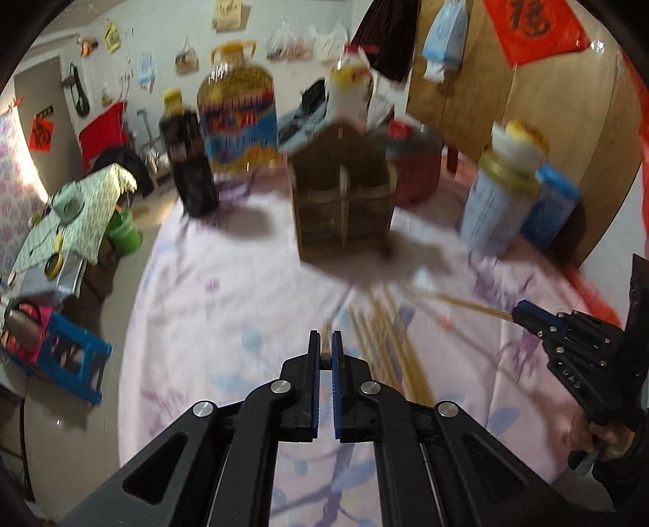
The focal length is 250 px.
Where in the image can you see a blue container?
(552, 211)

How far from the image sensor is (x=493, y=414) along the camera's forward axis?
0.235 metres

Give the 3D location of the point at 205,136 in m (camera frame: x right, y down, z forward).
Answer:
(-0.253, -0.292, 0.420)

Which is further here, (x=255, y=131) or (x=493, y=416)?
(x=255, y=131)

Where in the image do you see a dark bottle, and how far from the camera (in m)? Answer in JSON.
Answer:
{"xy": [189, 162], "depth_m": 0.367}

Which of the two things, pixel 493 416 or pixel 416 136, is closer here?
pixel 493 416

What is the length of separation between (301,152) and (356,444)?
1.201 ft

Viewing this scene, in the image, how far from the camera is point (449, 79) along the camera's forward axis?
0.654 metres

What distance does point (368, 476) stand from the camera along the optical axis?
20.3 cm

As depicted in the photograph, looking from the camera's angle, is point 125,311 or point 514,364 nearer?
point 514,364

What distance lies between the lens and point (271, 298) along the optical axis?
345 millimetres

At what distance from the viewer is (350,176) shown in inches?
13.47

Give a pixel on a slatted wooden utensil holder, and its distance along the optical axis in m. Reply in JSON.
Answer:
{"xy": [345, 203], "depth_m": 0.318}

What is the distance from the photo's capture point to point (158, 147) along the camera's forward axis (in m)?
1.714

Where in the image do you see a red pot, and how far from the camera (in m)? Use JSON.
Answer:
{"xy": [414, 162], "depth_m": 0.381}

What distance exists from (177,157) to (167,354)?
328 mm

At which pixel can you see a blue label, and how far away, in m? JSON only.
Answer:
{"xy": [239, 118], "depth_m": 0.391}

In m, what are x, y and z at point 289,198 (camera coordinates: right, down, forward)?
(-0.073, -0.159, 0.487)

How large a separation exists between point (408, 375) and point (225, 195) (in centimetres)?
49.2

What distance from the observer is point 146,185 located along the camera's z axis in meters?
1.763

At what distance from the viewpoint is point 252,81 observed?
354 mm

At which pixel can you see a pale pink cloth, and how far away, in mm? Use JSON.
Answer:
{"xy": [227, 308], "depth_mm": 331}

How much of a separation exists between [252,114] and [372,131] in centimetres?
24.6
